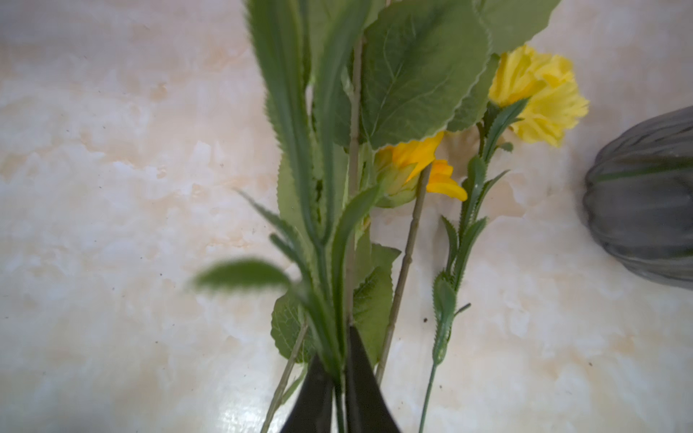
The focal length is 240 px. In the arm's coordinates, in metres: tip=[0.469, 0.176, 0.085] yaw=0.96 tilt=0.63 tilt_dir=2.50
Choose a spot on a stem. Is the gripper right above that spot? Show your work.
Stem: at (427, 170)
Spot straight below the gripper: (340, 345)
Error right in the picture ~ 0.045 m
Error up in the picture ~ 0.075 m
Picture right, in the arm's axes = (cos(yaw), sin(yaw)) = (cos(0.96), sin(0.96)) = (0.574, 0.819)
Picture up, in the arm's axes = (-sin(yaw), cos(yaw)) = (-0.819, 0.574)
Move = error right * picture right + error up * picture up = 0.045 * (0.574, 0.819) + 0.075 * (-0.819, 0.574) = (-0.036, 0.080) m
Goal = tip + move = (0.469, 0.176) + (-0.036, 0.080) = (0.433, 0.256) m
Length of the move = sqrt((-0.036)**2 + 0.080**2) = 0.088 m
Lined up (within 0.02 m)? 0.088 >= 0.02, so no
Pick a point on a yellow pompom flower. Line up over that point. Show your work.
Yellow pompom flower: at (535, 75)
Spot straight below the gripper: (340, 345)
Error right in the picture ~ 0.106 m
Error up in the picture ~ 0.123 m
Picture right, in the arm's axes = (cos(yaw), sin(yaw)) = (cos(0.96), sin(0.96)) = (0.574, 0.819)
Picture up, in the arm's axes = (-sin(yaw), cos(yaw)) = (-0.819, 0.574)
Move = error right * picture right + error up * picture up = 0.106 * (0.574, 0.819) + 0.123 * (-0.819, 0.574) = (-0.040, 0.157) m
Goal = tip + move = (0.469, 0.176) + (-0.040, 0.157) = (0.429, 0.333) m
Length of the move = sqrt((-0.040)**2 + 0.157**2) = 0.162 m
Lined up before the move (within 0.02 m)? 0.162 >= 0.02, so no
